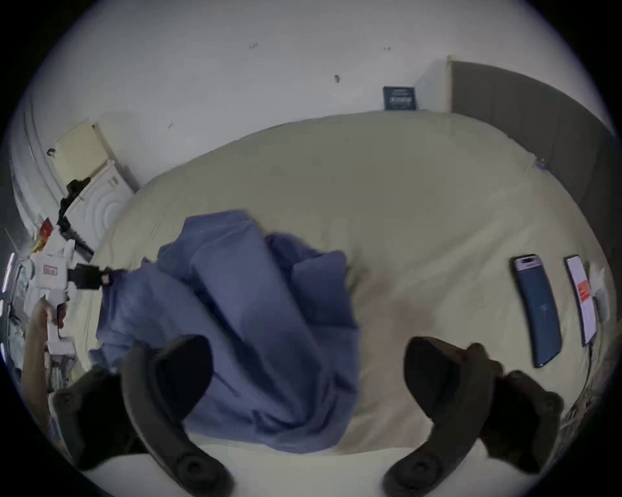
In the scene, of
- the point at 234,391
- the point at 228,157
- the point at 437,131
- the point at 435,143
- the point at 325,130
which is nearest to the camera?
the point at 234,391

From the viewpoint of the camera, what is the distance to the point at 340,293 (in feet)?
0.594

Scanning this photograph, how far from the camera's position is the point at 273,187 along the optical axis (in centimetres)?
32.5

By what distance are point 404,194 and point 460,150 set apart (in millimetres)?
247

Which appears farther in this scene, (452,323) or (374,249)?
(374,249)

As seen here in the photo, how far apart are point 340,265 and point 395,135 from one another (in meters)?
0.390

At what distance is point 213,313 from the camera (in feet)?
0.704

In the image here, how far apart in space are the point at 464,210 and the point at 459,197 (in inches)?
1.15

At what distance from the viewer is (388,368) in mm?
130

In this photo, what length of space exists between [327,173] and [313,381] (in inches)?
12.28

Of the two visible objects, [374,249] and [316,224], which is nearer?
[374,249]

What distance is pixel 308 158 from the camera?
14.45 inches

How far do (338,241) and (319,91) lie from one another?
881mm

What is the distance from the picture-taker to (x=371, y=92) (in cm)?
65.7

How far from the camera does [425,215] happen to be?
0.211 meters

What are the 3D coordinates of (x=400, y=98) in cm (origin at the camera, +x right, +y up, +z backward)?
(45.3, 76.7, -65.5)

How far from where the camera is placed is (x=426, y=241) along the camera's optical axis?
190mm

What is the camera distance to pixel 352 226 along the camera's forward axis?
0.228 m

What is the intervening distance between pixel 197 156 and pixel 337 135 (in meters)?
0.957

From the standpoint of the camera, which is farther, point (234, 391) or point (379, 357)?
point (234, 391)

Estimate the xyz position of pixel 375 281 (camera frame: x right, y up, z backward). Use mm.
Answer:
(66, -34, -180)

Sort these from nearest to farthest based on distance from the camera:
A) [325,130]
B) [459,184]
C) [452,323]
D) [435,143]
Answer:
[452,323]
[459,184]
[435,143]
[325,130]

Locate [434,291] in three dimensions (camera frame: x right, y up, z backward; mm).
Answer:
(125, -43, -157)
